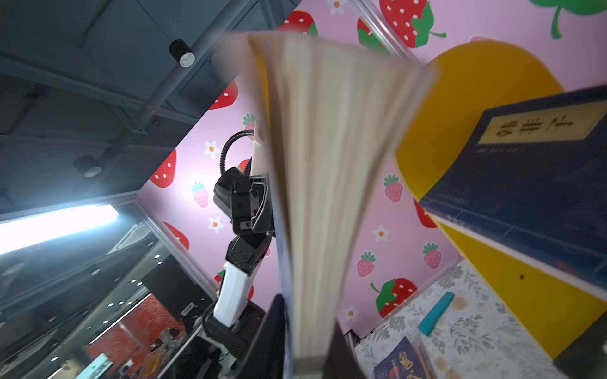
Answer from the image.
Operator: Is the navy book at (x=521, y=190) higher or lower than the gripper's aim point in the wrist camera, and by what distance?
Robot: 0.013 meters up
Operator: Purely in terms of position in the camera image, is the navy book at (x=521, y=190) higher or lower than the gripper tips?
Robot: higher
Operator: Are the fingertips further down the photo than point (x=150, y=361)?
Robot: no
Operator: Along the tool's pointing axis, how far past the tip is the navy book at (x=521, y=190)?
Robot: 0.076 meters
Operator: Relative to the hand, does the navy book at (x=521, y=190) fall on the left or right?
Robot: right
